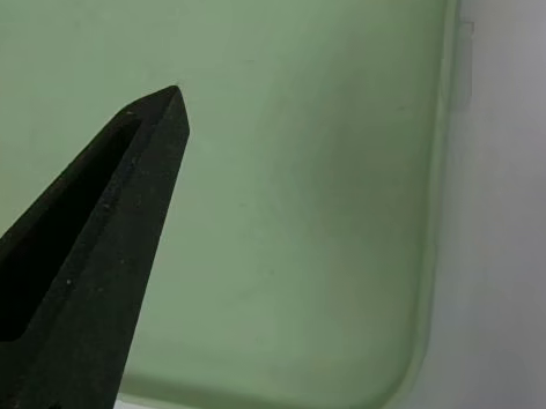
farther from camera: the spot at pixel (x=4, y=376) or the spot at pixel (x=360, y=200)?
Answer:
It's the spot at pixel (x=360, y=200).
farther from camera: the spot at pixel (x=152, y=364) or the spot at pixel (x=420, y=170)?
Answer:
It's the spot at pixel (x=152, y=364).
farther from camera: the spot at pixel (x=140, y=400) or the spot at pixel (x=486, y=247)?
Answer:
It's the spot at pixel (x=140, y=400).
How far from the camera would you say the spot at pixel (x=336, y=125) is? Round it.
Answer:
About 26 centimeters from the camera.
